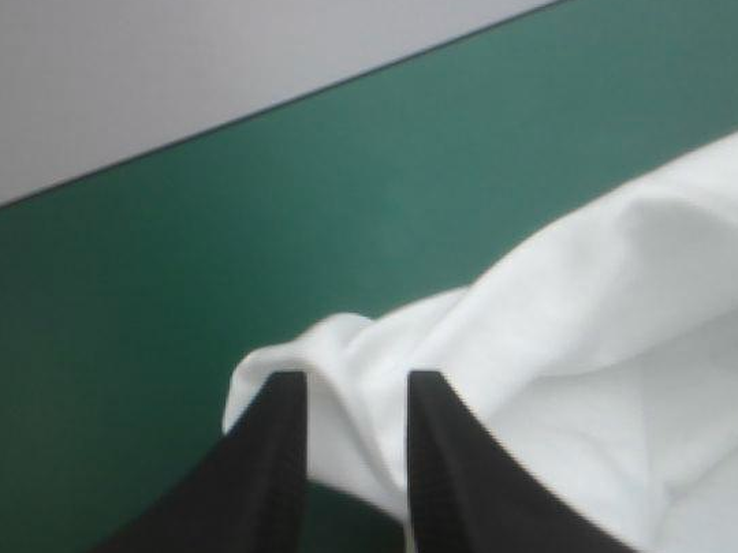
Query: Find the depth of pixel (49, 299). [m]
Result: 0.272 m.
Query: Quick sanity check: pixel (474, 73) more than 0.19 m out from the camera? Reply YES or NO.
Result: YES.
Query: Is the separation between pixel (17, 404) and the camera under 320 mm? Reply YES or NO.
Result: YES.
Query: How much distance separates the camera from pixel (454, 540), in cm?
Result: 7.8 cm.
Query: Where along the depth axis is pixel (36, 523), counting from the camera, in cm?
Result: 23.4 cm.
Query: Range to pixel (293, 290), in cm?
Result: 26.2 cm.
